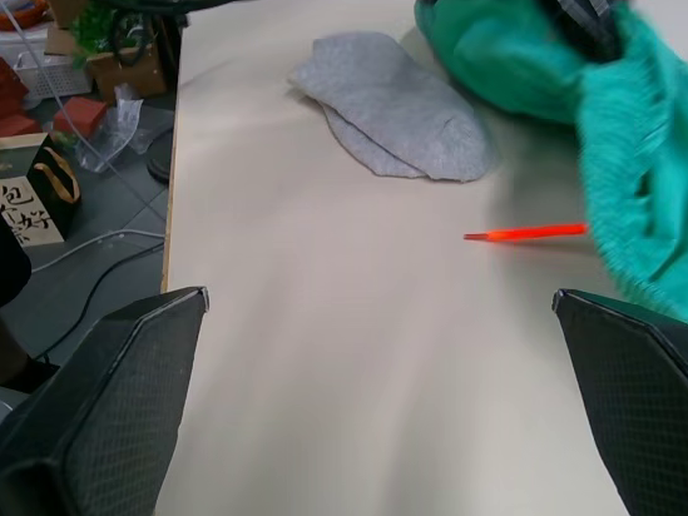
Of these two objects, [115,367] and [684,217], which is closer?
[115,367]

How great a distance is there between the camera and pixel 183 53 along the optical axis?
433mm

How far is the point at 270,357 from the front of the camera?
0.651 ft

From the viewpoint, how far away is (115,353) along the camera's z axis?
0.216 ft

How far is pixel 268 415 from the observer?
0.180m

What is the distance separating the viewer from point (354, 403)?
18.0cm

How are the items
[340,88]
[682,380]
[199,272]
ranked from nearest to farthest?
1. [682,380]
2. [199,272]
3. [340,88]

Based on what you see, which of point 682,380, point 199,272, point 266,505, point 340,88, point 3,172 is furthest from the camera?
point 3,172

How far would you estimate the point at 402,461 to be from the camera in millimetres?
163

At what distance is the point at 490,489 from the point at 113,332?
13.1cm

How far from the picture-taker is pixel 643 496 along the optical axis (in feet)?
0.234

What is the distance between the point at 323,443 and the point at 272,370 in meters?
0.038

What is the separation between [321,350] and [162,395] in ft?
0.410

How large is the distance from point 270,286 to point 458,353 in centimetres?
9.1

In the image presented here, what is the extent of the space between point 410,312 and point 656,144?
4.58 inches

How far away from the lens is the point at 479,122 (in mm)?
305

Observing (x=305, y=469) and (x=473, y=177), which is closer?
(x=305, y=469)

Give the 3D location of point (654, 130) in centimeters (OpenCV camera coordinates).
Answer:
(12.0, -4.9, 18.5)

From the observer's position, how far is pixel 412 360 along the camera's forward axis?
19.1 centimetres

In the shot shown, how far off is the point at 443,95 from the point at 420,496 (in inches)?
10.03

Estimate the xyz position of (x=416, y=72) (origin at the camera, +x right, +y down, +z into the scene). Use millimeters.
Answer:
(51, -132, 344)

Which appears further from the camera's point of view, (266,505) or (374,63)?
(374,63)

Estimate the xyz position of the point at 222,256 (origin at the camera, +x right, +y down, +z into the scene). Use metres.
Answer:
(-0.062, -0.001, 0.248)
